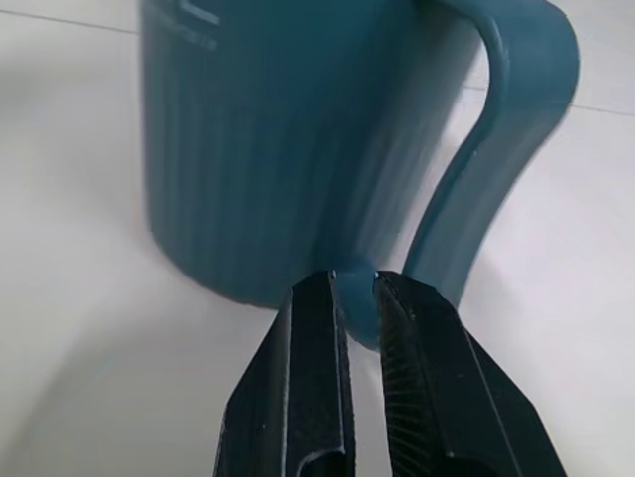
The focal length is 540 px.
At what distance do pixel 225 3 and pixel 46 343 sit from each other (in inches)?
3.42

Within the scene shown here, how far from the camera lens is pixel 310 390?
0.062 meters

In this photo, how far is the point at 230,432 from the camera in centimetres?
6.1

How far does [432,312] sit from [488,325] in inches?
3.52

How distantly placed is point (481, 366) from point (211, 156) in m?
0.075

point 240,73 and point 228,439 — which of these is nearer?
point 228,439

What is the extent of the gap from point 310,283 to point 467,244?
0.037 meters

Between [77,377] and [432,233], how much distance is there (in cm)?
8.5

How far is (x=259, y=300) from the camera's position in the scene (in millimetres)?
146

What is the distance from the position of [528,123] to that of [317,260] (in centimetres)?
6.5

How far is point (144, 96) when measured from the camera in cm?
12.4

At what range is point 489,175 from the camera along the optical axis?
0.296 feet

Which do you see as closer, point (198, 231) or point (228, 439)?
point (228, 439)

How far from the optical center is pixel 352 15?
9.5cm

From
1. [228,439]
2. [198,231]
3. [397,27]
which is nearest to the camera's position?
[228,439]

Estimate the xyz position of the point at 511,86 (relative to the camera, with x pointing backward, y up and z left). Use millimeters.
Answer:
(-79, 22, -28)

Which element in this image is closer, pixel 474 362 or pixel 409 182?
pixel 474 362

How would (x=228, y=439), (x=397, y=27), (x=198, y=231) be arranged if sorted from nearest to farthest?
(x=228, y=439), (x=397, y=27), (x=198, y=231)

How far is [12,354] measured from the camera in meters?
0.119

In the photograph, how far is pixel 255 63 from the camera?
0.102 meters

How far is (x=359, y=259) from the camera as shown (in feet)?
0.458

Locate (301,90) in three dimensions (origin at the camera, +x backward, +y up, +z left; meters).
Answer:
(-0.104, 0.029, 0.003)

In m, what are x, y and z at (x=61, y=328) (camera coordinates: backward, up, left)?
(-0.127, -0.022, 0.063)
